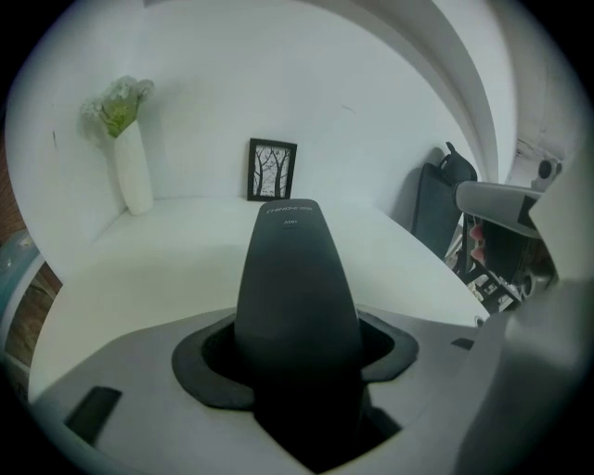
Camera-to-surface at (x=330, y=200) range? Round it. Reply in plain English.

Roughly 44 centimetres.

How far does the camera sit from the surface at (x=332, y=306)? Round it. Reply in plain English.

I'd estimate 7 centimetres.

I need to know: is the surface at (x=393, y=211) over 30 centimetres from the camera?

yep

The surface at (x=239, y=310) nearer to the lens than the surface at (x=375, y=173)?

yep

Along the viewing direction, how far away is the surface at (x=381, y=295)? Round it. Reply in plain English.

18 centimetres.

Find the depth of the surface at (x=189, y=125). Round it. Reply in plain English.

It's 21 centimetres away.

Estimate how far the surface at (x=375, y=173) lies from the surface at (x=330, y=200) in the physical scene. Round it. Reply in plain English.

Roughly 19 centimetres.

